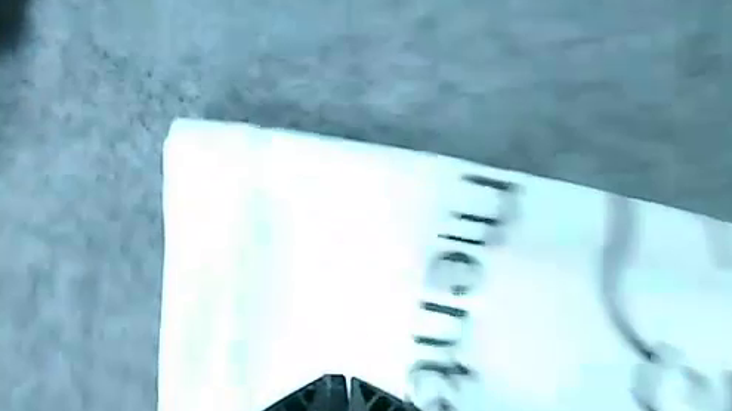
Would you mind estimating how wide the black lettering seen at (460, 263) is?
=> That'd be about 1.1 cm.
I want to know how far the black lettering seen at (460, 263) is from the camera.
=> 14.7 cm.
